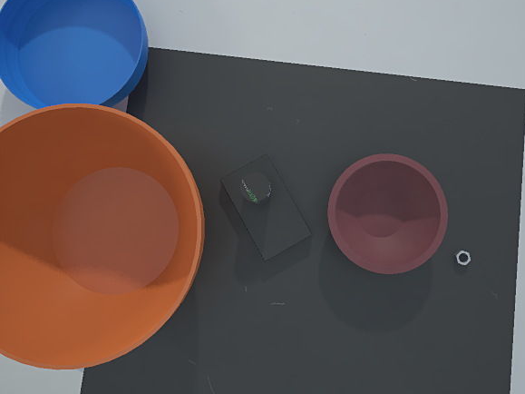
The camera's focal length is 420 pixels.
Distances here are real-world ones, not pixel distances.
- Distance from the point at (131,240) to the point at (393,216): 0.195 meters
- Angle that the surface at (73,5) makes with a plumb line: 90°
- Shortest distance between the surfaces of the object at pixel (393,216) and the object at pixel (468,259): 0.028 meters
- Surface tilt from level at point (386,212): 0°
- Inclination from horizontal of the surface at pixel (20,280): 60°
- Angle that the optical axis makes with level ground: 85°
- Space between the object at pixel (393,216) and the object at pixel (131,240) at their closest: 0.084 meters
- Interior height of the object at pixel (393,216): 0.024 meters
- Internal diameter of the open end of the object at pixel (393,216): 0.073 meters
